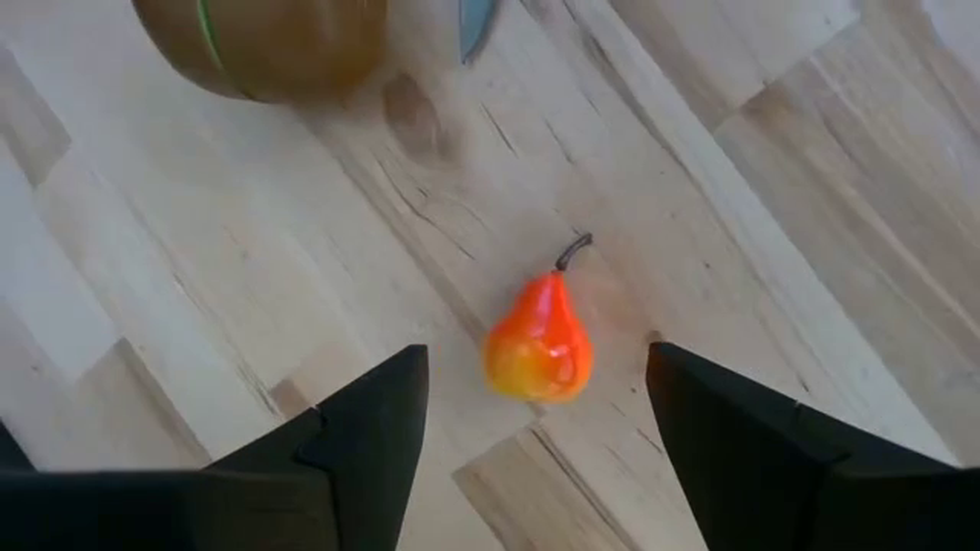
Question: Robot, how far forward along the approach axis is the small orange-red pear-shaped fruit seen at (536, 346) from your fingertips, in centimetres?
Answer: about 3.0 centimetres

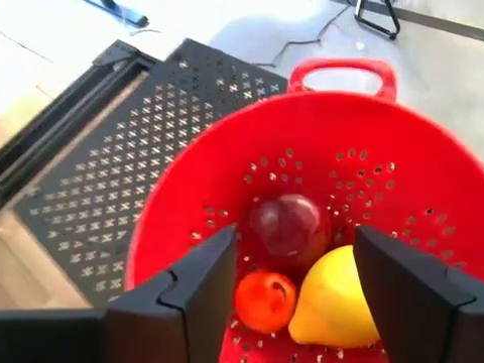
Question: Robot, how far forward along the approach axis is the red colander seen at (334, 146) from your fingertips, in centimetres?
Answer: about 7.7 centimetres

